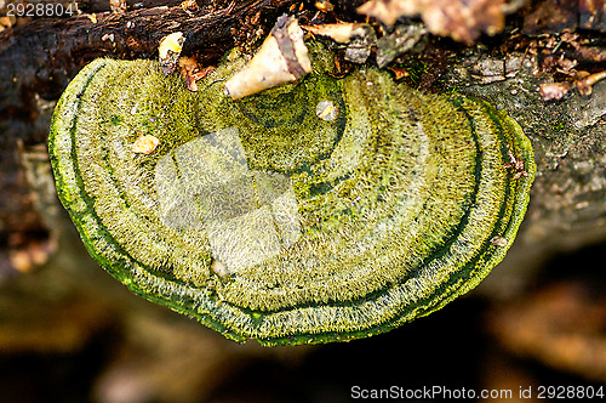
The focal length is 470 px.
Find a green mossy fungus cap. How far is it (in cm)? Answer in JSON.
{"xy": [290, 196], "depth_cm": 6.7}
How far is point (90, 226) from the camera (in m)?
0.068
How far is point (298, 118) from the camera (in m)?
0.066
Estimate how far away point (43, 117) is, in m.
0.089
